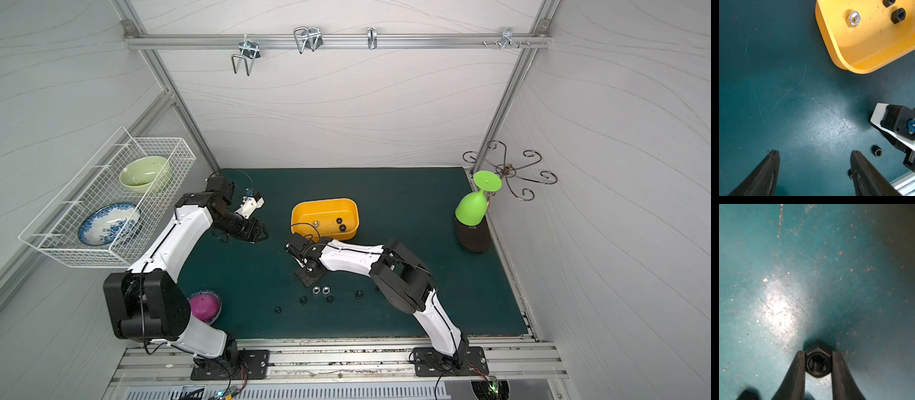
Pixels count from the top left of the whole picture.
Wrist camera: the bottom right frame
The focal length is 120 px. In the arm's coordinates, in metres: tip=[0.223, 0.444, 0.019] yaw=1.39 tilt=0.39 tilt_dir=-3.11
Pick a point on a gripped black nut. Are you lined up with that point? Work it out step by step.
Gripped black nut: at (818, 367)
Where the gripper would land: (815, 359)
Offset right in the image ≈ 0.002 m
Offset up in the image ≈ -0.001 m
Image right, in the arm's axes = (cos(yaw), sin(yaw)) = (cos(1.39), sin(1.39)) = (0.180, 0.984)
Image up, in the arm's axes = (-sin(yaw), cos(yaw)) = (-0.984, 0.180)
Move = offset right * image right + offset up * image up = 0.002 * (0.180, 0.984) + (-0.001) * (-0.984, 0.180) = (0.001, 0.002) m
Target = tip + move = (0.223, 0.444) + (0.001, 0.002) = (0.224, 0.446) m
Distance to move = sqrt(0.001^2 + 0.002^2) = 0.002 m
Lined up (within 0.02 m)? 0.002 < 0.02, so yes
